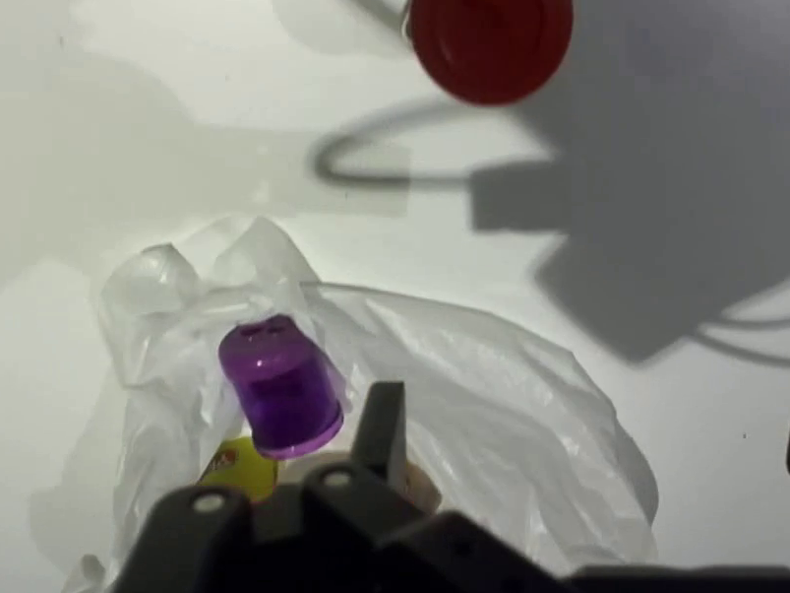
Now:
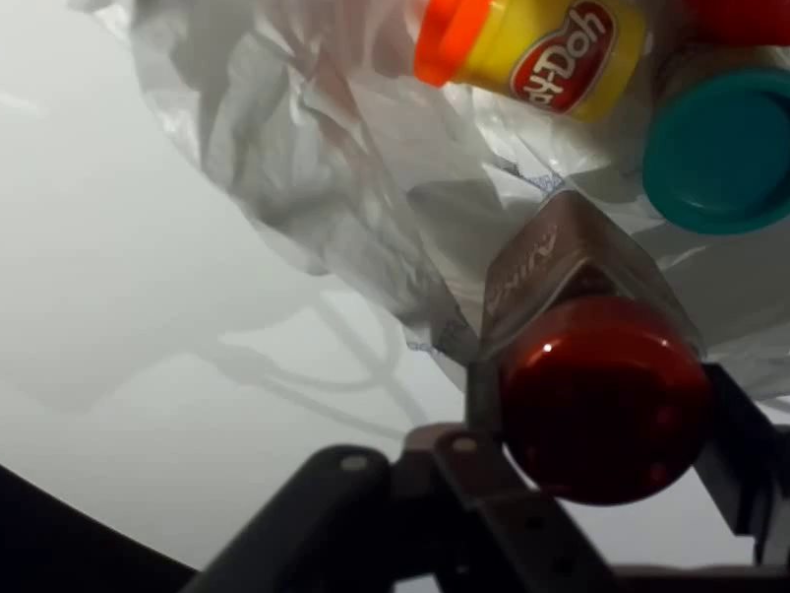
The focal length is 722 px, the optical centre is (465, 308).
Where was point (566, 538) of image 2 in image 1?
on the gripper
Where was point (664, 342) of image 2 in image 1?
moved
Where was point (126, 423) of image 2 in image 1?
out of view
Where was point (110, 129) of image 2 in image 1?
[45, 557]
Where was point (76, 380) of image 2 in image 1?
out of view
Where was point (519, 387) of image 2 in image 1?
moved
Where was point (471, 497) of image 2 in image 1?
on the gripper
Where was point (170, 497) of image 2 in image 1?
out of view
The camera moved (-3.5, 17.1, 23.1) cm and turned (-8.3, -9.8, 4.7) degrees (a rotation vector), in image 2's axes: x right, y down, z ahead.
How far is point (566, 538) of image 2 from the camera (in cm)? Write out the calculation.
Same point in image 1: it moves with the camera, so can't triangulate
Estimated depth ≈ 9.3 cm
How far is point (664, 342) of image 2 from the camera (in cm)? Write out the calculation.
Same point in image 1: it moved, so can't triangulate
Estimated depth ≈ 14.0 cm
